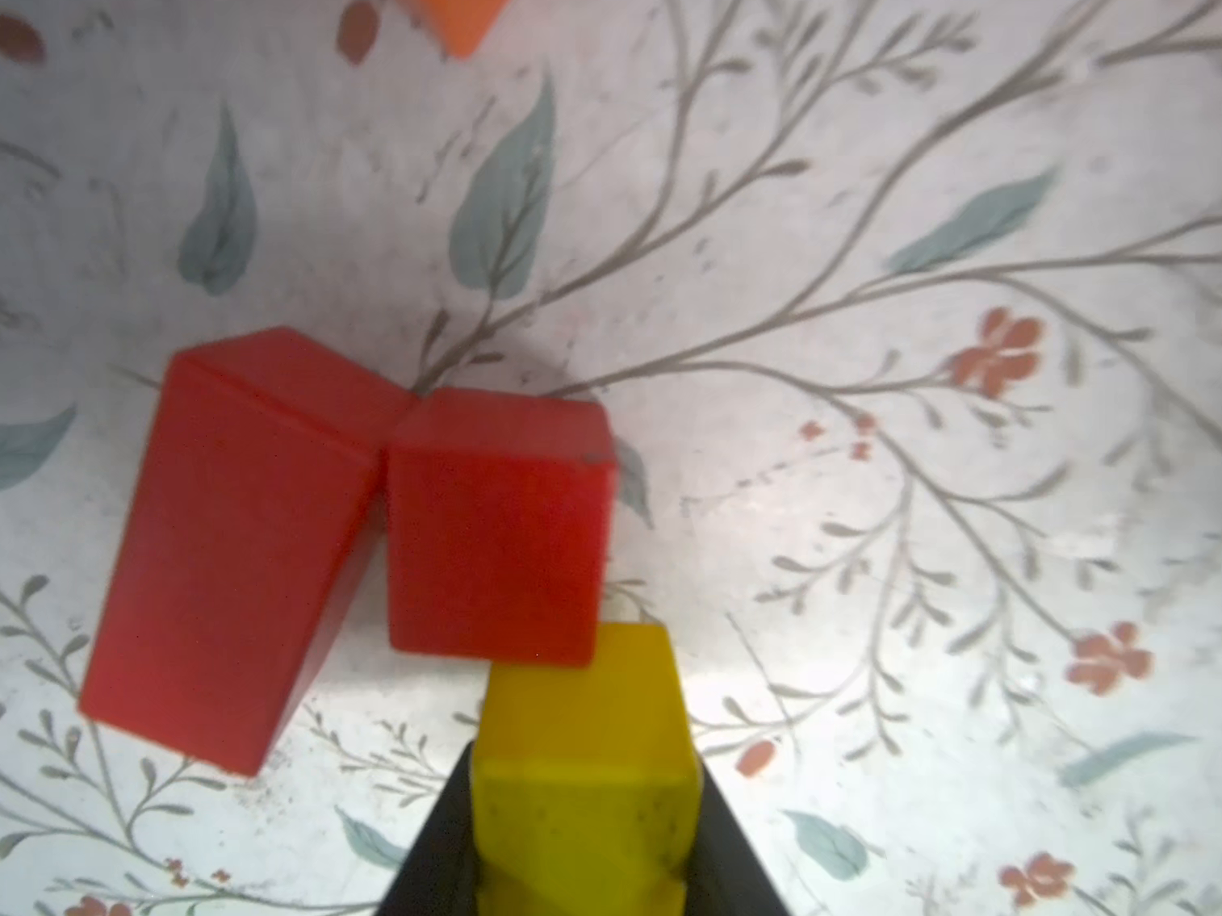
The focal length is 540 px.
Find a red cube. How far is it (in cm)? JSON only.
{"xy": [255, 517], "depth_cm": 7.0}
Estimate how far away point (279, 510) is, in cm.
6.9
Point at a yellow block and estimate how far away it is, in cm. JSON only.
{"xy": [583, 750], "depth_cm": 7.2}
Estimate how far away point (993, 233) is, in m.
0.087
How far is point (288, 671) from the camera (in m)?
0.076
